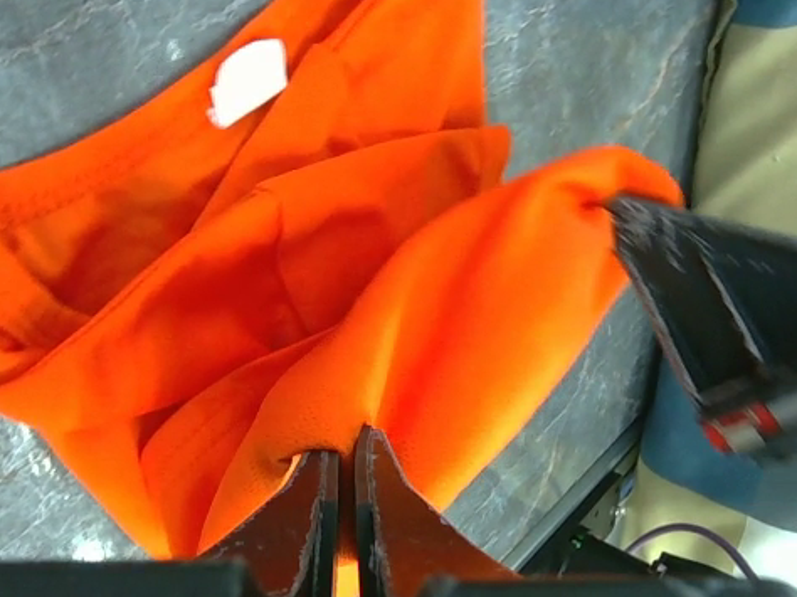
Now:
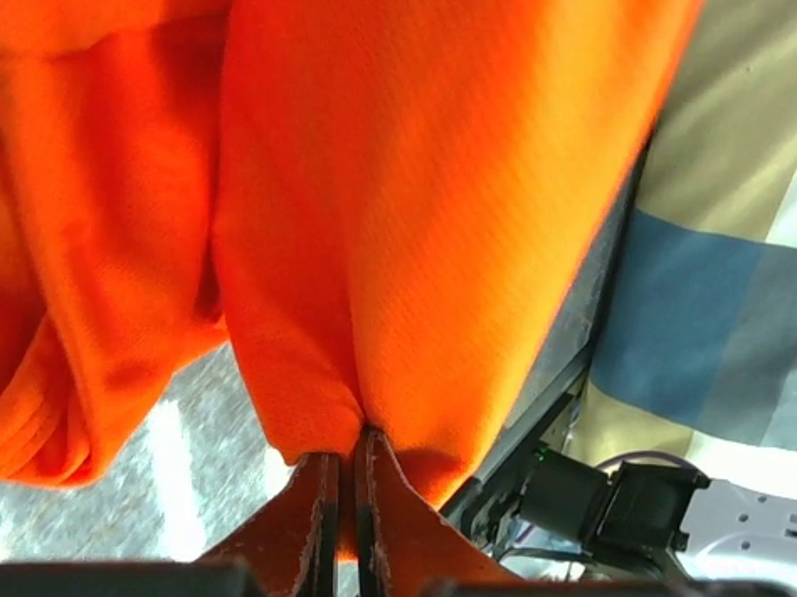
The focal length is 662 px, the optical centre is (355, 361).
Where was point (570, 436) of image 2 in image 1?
[622, 511]
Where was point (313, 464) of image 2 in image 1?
on the gripper
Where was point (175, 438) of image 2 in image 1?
out of view
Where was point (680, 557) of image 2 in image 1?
out of view
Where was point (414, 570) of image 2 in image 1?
on the gripper
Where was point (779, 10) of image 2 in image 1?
out of view
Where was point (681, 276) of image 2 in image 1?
hidden
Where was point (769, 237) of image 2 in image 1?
out of view
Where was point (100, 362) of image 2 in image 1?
hidden
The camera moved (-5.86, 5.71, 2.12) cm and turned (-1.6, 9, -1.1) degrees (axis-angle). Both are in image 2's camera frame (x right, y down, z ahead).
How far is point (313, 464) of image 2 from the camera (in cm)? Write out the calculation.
Same point in image 1: it moves with the camera, so can't triangulate
Estimated depth ~ 11.5 cm
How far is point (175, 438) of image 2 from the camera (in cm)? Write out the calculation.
Same point in image 1: out of view, so can't triangulate
Estimated depth ~ 20.1 cm
